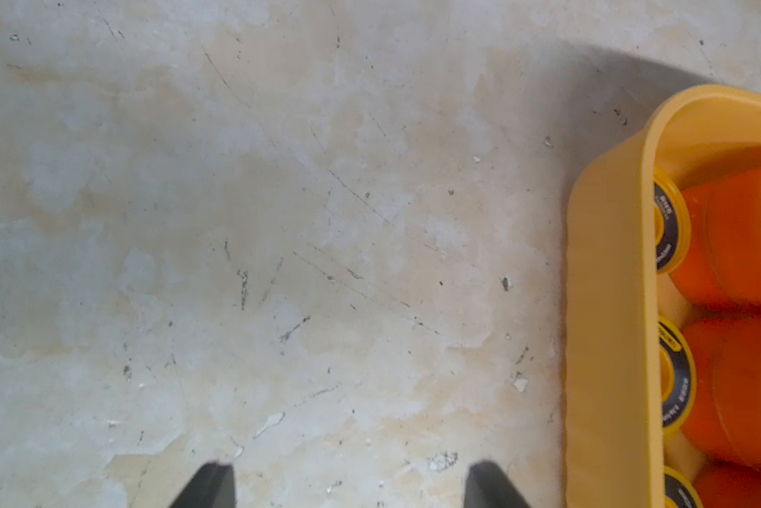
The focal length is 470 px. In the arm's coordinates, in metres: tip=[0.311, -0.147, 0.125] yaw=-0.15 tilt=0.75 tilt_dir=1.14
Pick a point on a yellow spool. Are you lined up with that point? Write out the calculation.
Yellow spool: pixel (671, 209)
Where the gripper would land if lowered straight down: (296, 411)
Error right in the image ≈ 0.175 m
Error up in the image ≈ 0.085 m
Image right, in the arm's axes = (cos(yaw), sin(yaw)) = (cos(-0.15), sin(-0.15)) = (0.989, -0.149)
Image up, in the arm's axes = (-sin(yaw), cos(yaw)) = (0.149, 0.989)
Move = error right · image right + error up · image up = 0.175 · (0.989, -0.149) + 0.085 · (0.149, 0.989) = (0.186, 0.058) m
New position = tip + move = (0.311, -0.147) + (0.186, 0.058) = (0.497, -0.089) m
Distance to move = √(0.186² + 0.058²) = 0.195 m
Lined up (within 0.02 m)? 0.195 ≥ 0.02, so no
